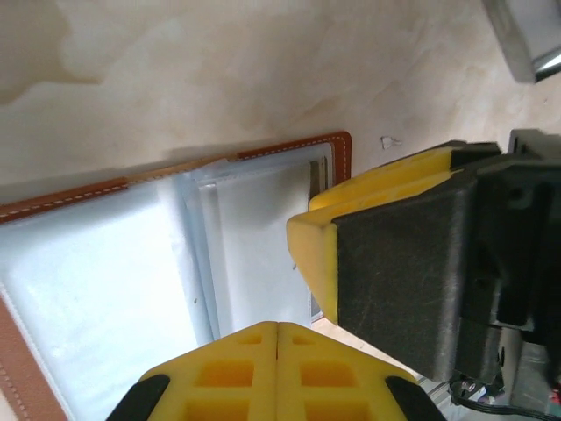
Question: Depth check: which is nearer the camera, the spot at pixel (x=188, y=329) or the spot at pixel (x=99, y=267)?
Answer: the spot at pixel (x=99, y=267)

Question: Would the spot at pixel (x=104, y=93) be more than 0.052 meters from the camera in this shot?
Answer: yes

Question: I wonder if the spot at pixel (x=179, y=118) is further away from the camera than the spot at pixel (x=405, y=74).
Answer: no

